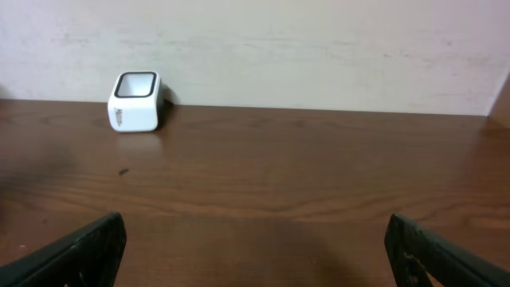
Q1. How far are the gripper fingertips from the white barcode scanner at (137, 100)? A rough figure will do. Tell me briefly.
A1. Looks like 0.45 metres.

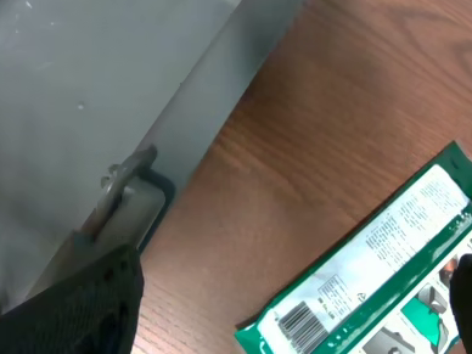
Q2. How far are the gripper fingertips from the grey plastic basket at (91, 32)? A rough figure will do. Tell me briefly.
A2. Looks like 0.37 metres.

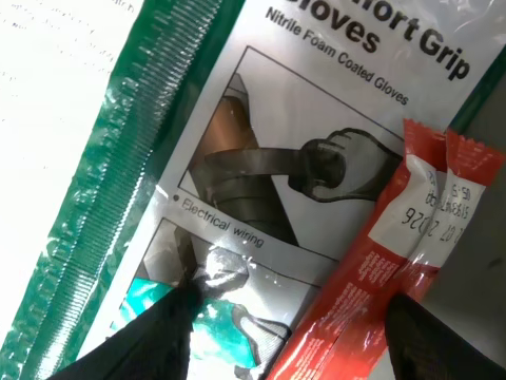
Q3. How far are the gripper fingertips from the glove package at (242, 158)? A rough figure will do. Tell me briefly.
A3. Looks like 0.04 metres.

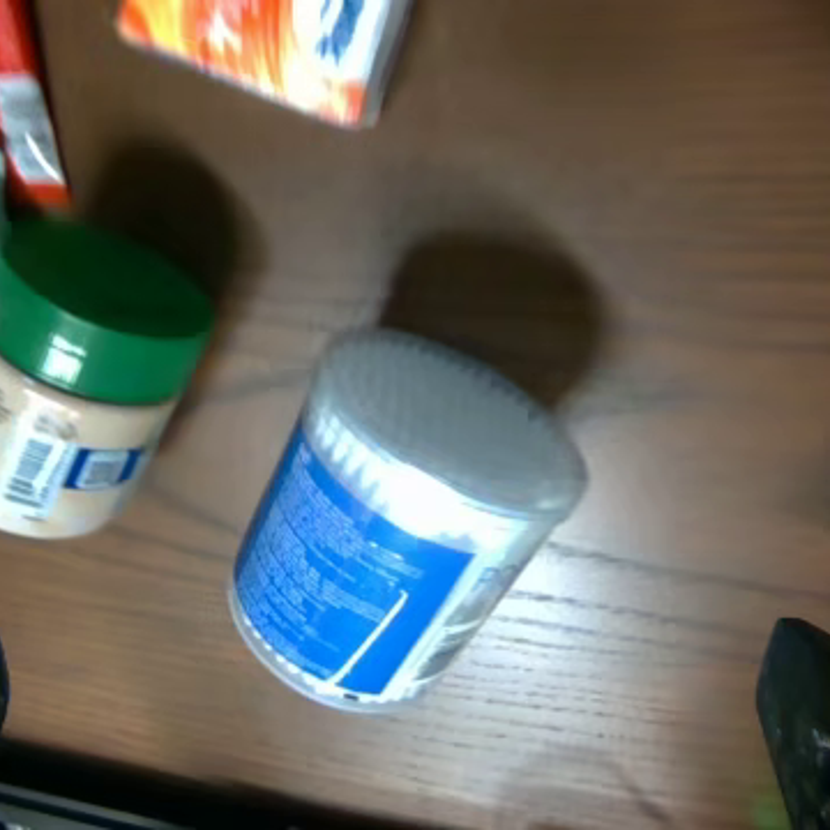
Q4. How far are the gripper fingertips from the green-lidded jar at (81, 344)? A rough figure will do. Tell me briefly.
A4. Looks like 0.14 metres.

